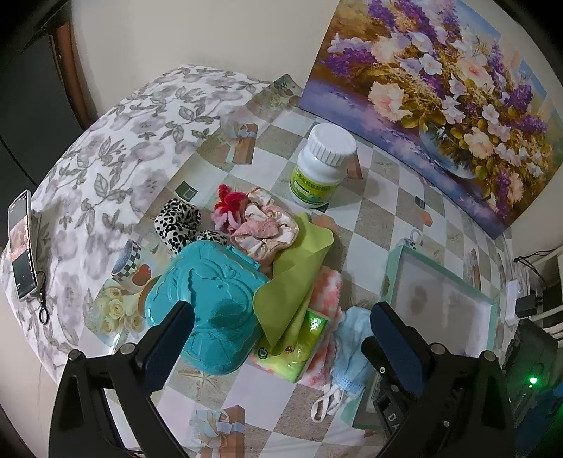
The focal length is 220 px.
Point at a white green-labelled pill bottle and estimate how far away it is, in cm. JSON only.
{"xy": [319, 171], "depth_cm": 21.4}
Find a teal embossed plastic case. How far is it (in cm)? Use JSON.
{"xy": [217, 279], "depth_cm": 13.9}
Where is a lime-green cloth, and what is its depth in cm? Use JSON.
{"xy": [280, 302], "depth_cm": 14.7}
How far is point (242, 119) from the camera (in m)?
0.313
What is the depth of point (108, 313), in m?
0.176
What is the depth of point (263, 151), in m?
0.305
